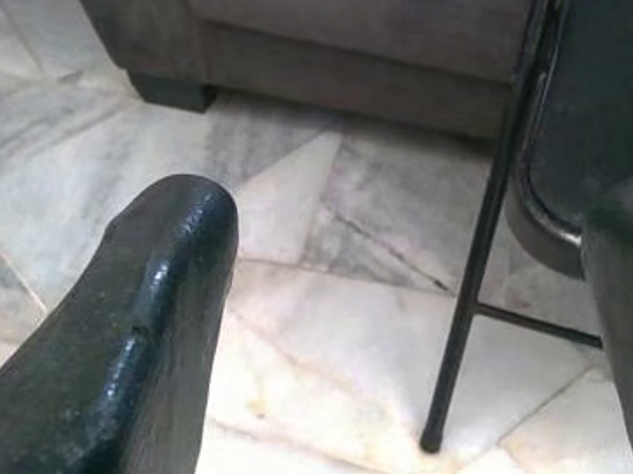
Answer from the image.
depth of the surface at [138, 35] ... 103.1 centimeters
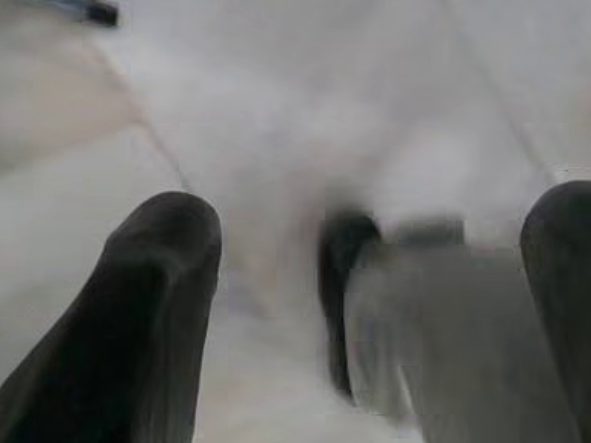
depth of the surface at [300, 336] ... 63.5 centimeters
